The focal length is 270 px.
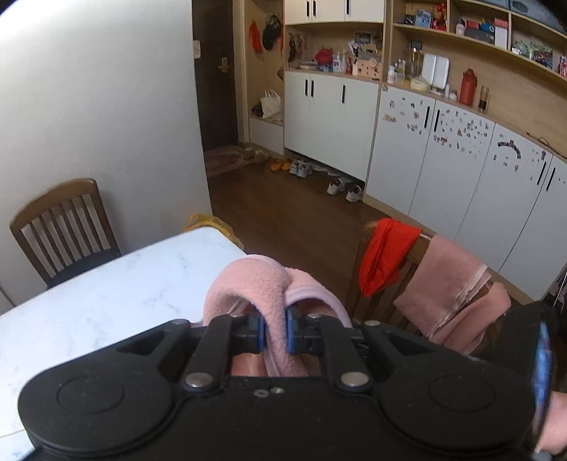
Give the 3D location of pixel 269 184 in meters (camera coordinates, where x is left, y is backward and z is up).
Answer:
(0.077, -2.224, 0.503)

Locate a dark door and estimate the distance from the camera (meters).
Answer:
(216,82), 2.330 meters

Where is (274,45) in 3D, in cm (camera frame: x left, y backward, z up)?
(4.7, -208.5, 195.0)

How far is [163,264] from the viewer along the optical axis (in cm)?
47.7

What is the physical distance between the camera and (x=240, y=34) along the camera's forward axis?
6.867ft

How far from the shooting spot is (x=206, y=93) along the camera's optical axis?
2332mm

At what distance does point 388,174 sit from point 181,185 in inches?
53.78

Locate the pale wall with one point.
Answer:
(106, 106)

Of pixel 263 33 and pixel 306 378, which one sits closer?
pixel 306 378

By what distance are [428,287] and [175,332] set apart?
0.546 m

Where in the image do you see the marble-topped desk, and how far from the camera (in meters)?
(117, 294), 0.414 meters

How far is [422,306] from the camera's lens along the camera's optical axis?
0.516 metres

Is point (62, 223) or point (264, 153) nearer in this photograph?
point (62, 223)

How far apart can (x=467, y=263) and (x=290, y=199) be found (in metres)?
1.685

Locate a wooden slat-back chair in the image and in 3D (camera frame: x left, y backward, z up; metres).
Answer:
[64, 227], at (0.884, -0.823, 0.065)

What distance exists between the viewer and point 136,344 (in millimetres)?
75

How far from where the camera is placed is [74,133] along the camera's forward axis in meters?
0.719

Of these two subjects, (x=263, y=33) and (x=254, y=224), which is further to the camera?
(x=263, y=33)

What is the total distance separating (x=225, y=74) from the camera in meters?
2.341

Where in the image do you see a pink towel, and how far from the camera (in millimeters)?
(449,284), 452 millimeters

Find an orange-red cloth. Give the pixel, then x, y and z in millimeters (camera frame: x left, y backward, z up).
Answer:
(386, 255), at (-237, -552, -28)

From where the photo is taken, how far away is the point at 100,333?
0.348 m

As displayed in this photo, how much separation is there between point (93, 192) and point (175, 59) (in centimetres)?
63.5
